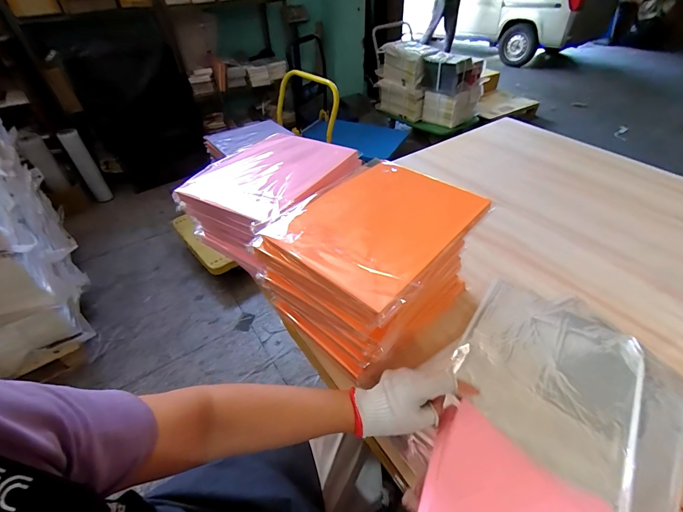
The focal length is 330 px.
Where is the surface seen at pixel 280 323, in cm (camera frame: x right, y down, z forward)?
(-28.2, 31.3, 153.5)

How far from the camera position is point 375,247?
43.4 cm

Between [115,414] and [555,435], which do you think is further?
[555,435]

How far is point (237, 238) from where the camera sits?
58.0cm

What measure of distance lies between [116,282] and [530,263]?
1730 mm

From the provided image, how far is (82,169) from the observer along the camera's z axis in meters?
2.01

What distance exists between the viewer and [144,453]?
263 millimetres

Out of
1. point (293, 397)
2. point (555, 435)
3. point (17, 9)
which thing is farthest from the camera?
point (17, 9)

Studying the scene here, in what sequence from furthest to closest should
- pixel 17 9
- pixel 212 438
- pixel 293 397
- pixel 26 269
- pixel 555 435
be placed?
1. pixel 17 9
2. pixel 26 269
3. pixel 555 435
4. pixel 293 397
5. pixel 212 438

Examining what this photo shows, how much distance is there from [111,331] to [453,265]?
149.3 cm

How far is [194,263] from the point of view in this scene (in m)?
1.72

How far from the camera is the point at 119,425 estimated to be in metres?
0.26

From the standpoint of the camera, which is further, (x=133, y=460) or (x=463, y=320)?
(x=463, y=320)

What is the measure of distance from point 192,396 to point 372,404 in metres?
0.21

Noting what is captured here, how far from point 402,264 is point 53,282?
1.51 meters

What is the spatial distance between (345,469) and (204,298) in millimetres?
1320

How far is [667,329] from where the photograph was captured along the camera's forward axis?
60.6 centimetres

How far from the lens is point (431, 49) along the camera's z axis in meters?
2.39

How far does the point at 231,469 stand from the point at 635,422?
594 mm

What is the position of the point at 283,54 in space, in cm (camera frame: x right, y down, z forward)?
(-41.2, -142.9, 233.4)

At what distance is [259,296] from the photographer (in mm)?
1675

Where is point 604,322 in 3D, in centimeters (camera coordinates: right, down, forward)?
(48.5, 12.2, 60.9)

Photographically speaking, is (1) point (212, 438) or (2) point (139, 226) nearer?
(1) point (212, 438)
